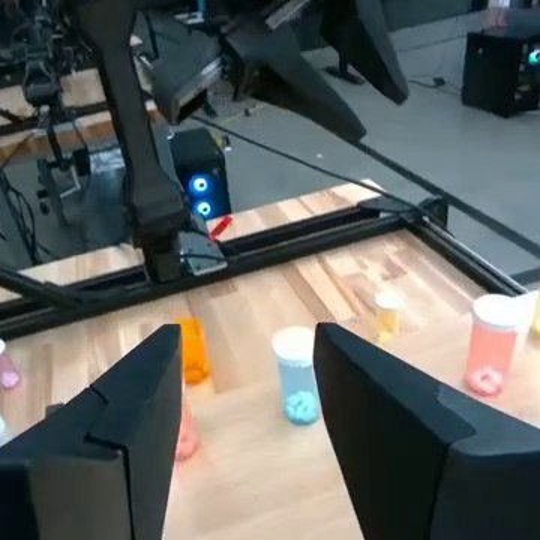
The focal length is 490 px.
The distance from the fingertips to the blue bottle is 18.1 centimetres.
